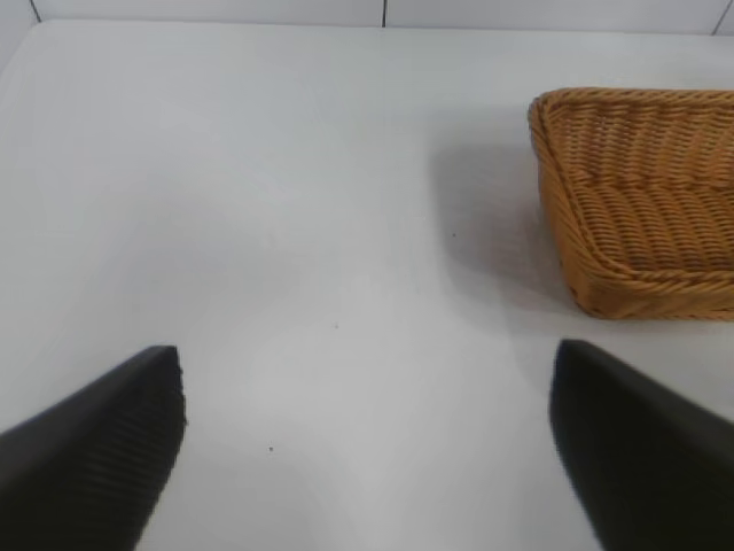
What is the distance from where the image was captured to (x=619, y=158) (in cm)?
49.8

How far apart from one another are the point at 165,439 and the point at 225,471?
265 mm

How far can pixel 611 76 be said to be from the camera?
2.071 ft

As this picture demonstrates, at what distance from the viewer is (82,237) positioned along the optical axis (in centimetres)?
46.5

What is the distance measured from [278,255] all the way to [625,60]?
45.1 cm

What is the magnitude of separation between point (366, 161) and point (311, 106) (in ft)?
0.307

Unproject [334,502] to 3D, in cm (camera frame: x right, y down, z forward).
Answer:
(-2.3, 14.2, 34.9)

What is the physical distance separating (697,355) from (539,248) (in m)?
0.135

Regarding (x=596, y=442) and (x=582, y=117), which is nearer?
(x=596, y=442)

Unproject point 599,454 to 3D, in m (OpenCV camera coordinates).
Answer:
(0.039, 0.034, 0.104)

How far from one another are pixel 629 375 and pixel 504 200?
42.2 cm

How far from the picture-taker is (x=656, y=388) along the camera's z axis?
3.84 inches

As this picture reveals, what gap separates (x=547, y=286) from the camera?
0.456 metres

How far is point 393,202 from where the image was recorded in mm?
504

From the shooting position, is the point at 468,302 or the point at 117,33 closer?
the point at 468,302

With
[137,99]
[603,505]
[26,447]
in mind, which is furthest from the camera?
[137,99]

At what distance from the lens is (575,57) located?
2.132 ft

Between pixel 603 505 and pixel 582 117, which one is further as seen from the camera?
pixel 582 117

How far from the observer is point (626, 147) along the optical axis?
0.492 metres

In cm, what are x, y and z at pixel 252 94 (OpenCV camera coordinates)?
(-12.0, -16.3, 58.6)

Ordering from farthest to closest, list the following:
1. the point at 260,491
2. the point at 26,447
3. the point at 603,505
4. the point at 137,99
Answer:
the point at 137,99 > the point at 260,491 > the point at 603,505 > the point at 26,447

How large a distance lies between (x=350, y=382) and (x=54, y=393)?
0.190 m

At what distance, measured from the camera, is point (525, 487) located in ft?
1.180
